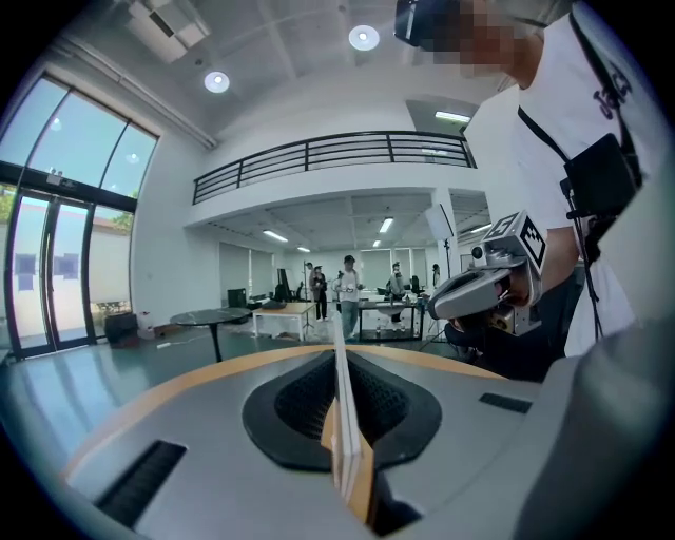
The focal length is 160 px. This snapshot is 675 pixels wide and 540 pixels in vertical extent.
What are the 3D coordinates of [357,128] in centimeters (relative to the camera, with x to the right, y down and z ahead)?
(40.6, -275.8, 234.3)

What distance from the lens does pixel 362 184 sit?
2.120 meters

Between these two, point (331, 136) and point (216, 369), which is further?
point (331, 136)

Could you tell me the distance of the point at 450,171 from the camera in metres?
1.898

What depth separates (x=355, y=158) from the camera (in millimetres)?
2309

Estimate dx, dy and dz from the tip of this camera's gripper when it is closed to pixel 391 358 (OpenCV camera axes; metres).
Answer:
(0.184, 0.226, 0.382)

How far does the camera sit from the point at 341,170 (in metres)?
2.156

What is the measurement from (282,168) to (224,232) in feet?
9.059

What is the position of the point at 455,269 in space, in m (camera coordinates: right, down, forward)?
(1.647, -0.087, 1.900)

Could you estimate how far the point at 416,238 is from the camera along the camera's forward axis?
527.8cm

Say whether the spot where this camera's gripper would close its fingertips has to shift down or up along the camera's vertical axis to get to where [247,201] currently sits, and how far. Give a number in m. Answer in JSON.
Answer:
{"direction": "up", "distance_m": 1.330}

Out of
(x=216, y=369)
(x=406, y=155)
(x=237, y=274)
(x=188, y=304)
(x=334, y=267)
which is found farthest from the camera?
(x=334, y=267)

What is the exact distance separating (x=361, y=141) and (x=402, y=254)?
4.440m

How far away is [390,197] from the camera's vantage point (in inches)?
111.11

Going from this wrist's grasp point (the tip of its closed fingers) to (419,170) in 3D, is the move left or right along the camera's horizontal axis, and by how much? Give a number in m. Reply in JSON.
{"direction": "right", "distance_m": 1.247}

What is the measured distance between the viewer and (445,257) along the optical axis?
1.983 m

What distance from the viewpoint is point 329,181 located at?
2.193 m

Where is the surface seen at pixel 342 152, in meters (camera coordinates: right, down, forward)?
(0.120, -2.116, 2.339)

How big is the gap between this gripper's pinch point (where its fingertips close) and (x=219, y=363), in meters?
0.559

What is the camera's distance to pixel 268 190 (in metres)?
2.348

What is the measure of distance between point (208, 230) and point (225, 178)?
4.943 feet

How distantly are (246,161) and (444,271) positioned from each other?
13.417 ft

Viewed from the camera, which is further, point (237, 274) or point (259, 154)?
point (237, 274)

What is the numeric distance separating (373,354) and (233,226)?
4711 mm

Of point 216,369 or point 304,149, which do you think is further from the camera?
point 304,149

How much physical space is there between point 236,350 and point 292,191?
2.634m

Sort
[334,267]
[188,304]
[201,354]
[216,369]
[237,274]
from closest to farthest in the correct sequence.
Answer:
[216,369]
[201,354]
[188,304]
[237,274]
[334,267]
